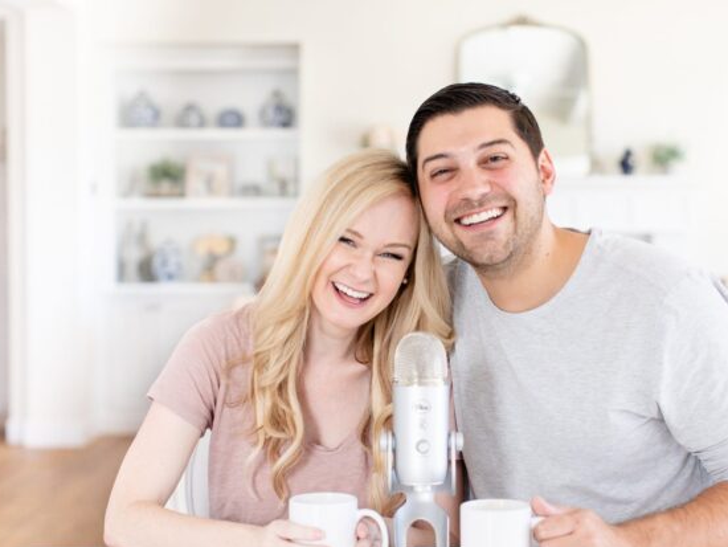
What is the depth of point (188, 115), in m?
7.191
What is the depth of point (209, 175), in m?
7.277
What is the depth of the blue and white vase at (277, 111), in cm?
719.5
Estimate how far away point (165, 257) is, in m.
7.102
